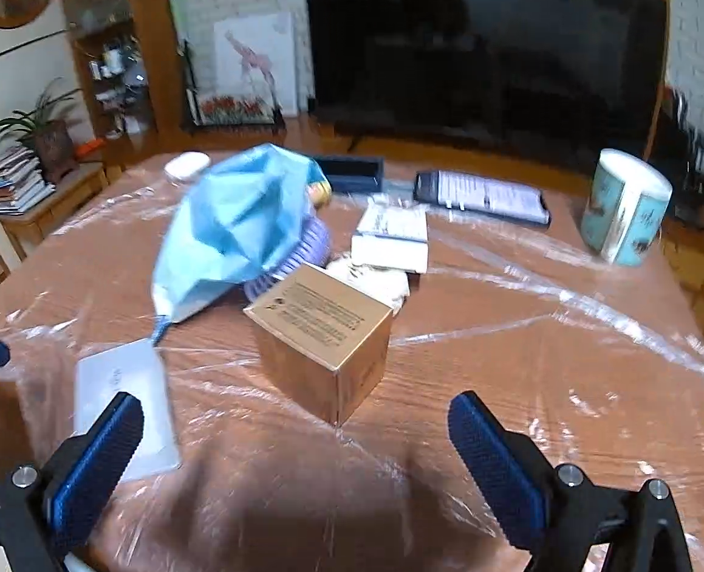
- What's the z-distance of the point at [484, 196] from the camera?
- Around 36 centimeters.
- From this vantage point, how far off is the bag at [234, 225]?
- Somewhere near 18 centimeters.
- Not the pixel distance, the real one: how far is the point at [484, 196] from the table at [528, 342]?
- Roughly 18 centimeters.
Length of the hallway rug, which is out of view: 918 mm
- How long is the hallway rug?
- The hallway rug is 918 mm long.
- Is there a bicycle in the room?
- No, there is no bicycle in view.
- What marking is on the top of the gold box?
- The top of the gold box has several lines of small dark printed text.
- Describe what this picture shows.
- A gripper with two dark blue pads reaches toward a plastic-covered brown table holding a gold box, a light blue bag, a cup and other small items, with a large dark screen behind it.
